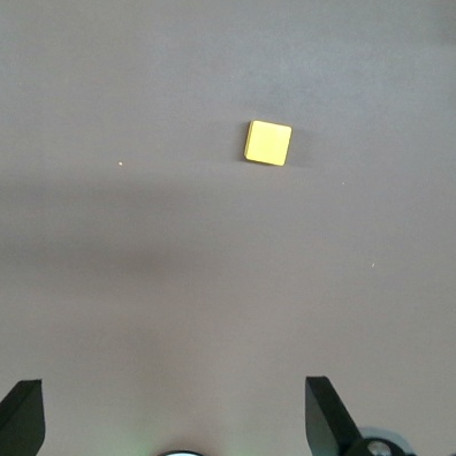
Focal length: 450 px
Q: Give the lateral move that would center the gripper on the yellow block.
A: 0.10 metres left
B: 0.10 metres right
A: B
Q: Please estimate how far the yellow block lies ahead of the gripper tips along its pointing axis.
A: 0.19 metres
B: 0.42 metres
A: B
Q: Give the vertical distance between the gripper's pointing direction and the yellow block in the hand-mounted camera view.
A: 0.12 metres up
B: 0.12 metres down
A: A
